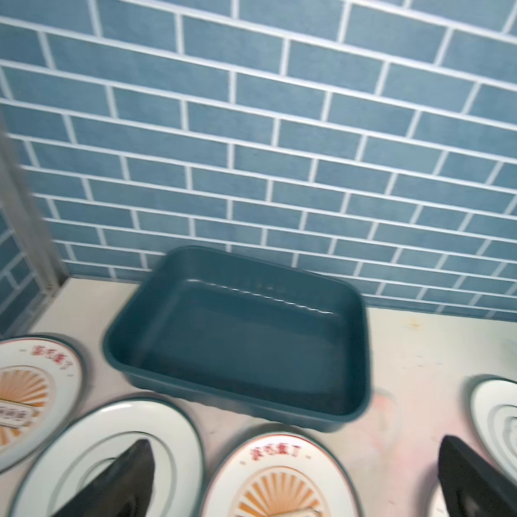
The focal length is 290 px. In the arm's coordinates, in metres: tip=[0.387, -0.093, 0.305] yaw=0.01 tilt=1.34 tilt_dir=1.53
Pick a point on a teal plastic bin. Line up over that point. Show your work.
Teal plastic bin: pixel (235, 332)
Where the gripper would land: below the picture
Offset right in the picture ≈ -0.038 m
Offset up in the picture ≈ 0.282 m
Picture right, in the arm's axes = (cos(yaw), sin(yaw)) = (cos(0.01), sin(0.01)) = (1.000, 0.010)
Picture up, in the arm's axes = (-sin(yaw), cos(yaw)) = (-0.010, 1.000)
Move = offset right * picture right + offset up * picture up = -0.038 * (1.000, 0.010) + 0.282 * (-0.010, 1.000) = (-0.041, 0.282) m
New position = tip + move = (0.387, -0.093) + (-0.041, 0.282) = (0.346, 0.189) m
Length of the move = sqrt((-0.041)^2 + 0.282^2) = 0.285 m
Already lined up (within 0.02 m)? 0.285 >= 0.02, so no
